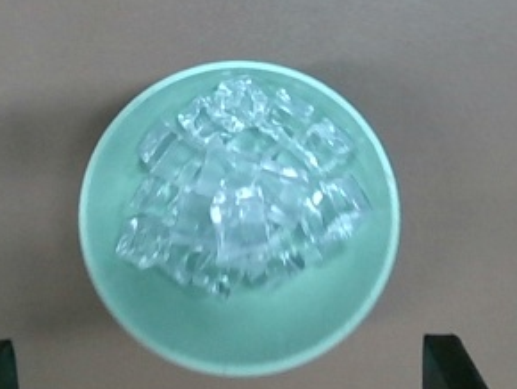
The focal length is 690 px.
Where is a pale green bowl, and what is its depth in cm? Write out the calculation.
Pixel: (259, 332)
Edges: (79, 218), (398, 218)
Size in the image = 398 - 79 = 319 px
Actual size ≈ 13.3 cm
Distance from the camera = focal length * actual size / size in the image = 690 * 13.3 / 319 = 28.8 cm
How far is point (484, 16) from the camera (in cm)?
32.9
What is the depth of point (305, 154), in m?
0.304
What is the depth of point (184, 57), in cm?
33.0
